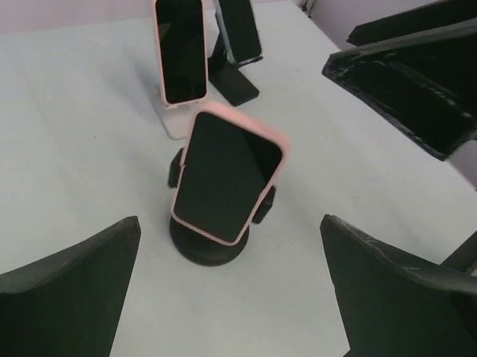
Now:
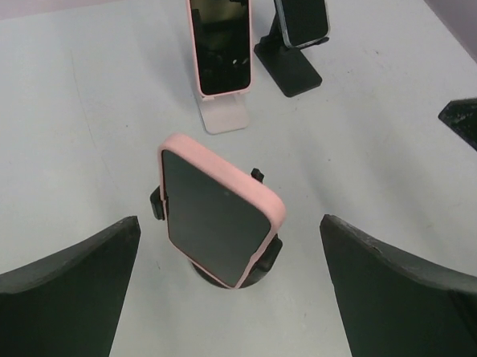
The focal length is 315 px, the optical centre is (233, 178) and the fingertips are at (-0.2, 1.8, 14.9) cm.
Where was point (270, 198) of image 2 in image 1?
[281, 135]
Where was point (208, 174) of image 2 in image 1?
[237, 124]
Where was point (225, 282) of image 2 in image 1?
[223, 239]
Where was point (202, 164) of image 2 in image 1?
[231, 118]
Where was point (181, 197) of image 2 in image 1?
[198, 159]
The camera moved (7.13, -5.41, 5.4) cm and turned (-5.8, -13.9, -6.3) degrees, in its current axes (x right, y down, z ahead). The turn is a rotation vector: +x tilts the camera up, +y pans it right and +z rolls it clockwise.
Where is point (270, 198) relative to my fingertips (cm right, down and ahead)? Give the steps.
In image 1: (281, 135)
Lens distortion: small
Without the rotation = (281, 135) rotated by (5.8, 13.9, 6.3) degrees = (372, 108)
Parallax in x = 372 - 270 = 102 px
Pixels from centre = 372 - 233 = 139 px
Depth = (focal length × move right - pixels from centre × move ahead) / parallax = (315 × 7.13 - 139 × 5.4) / 102 = (2245.95 - 750.6) / 102 = 1495.35 / 102 = 14.7 cm
Right of the camera = (x - centre x) × depth / focal length = (270 - 233) × 14.7 / 315 = 1.7 cm
Down from the camera = (y - centre y) × depth / focal length = (198 - 178) × 14.7 / 315 = 0.9 cm
Offset = (right, down, depth) - fingertips = (1.7, 0.9, 14.7) - (-0.2, 1.8, 14.9) = (1.9, -0.9, -0.2) cm
If I closed now, would that point be between the fingertips? yes
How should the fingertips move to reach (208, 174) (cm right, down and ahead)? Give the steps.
In image 1: (237, 124)
Lens distortion: small
Without the rotation = (237, 124) rotated by (5.8, 13.9, 6.3) degrees = (324, 93)
Parallax in x = 324 - 208 = 116 px
Pixels from centre = 324 - 233 = 91 px
Depth = (focal length × move right - pixels from centre × move ahead) / parallax = (315 × 7.13 - 91 × 5.4) / 116 = (2245.95 - 491.4) / 116 = 1754.55 / 116 = 15.1 cm
Right of the camera = (x - centre x) × depth / focal length = (208 - 233) × 15.1 / 315 = -1.2 cm
Down from the camera = (y - centre y) × depth / focal length = (174 - 178) × 15.1 / 315 = -0.2 cm
Offset = (right, down, depth) - fingertips = (-1.2, -0.2, 15.1) - (-0.2, 1.8, 14.9) = (-1.0, -2.0, 0.2) cm
If I closed now, would that point be between the fingertips? no
